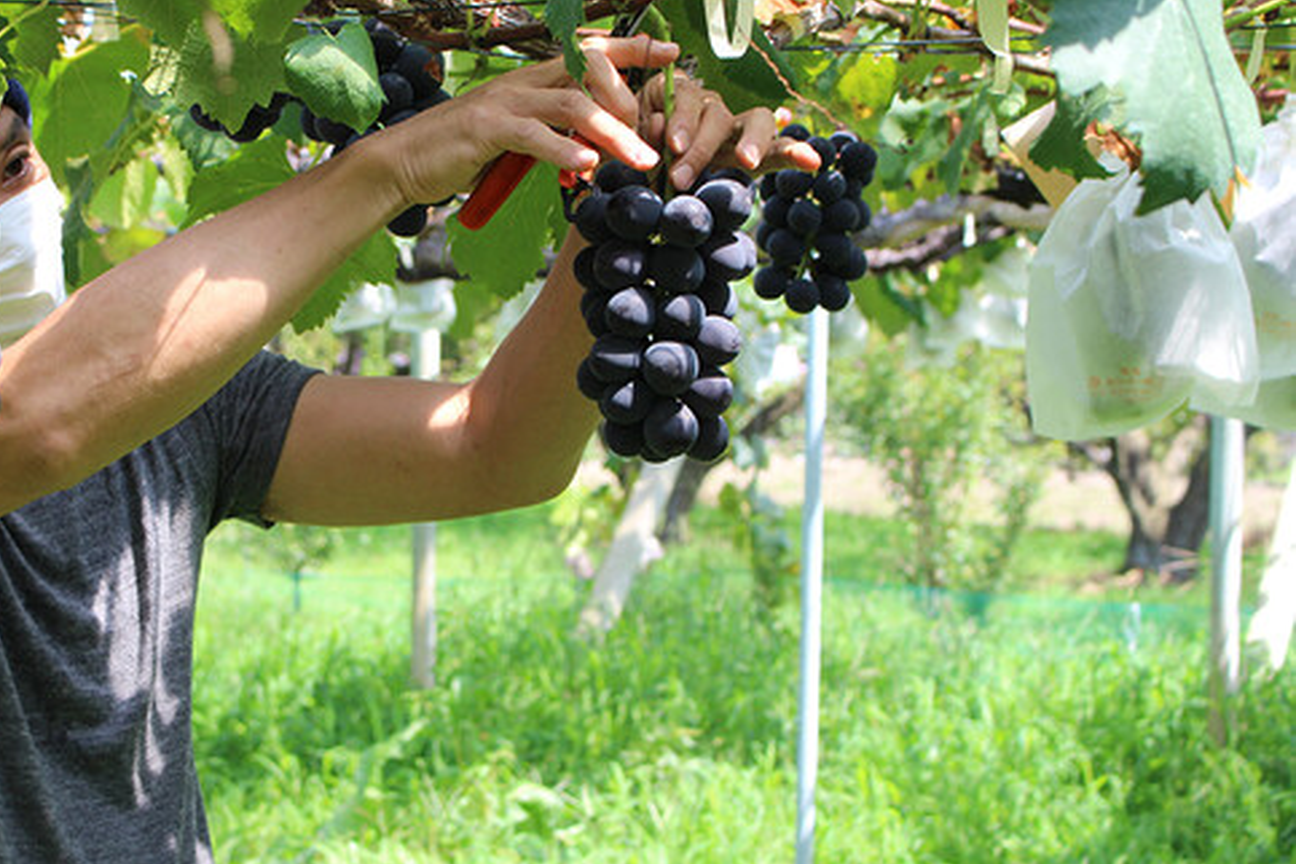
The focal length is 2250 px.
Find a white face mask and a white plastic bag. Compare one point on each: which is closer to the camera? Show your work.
White face mask: at (25, 261), depth ≈ 165.1 cm
White plastic bag: at (1136, 315), depth ≈ 210.7 cm
Depths: 165.1 < 210.7
Closer to the camera: white face mask
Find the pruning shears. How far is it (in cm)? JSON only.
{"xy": [519, 162], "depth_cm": 132.9}
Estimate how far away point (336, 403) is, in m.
1.779
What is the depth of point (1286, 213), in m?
2.152
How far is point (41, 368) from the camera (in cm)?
125.4
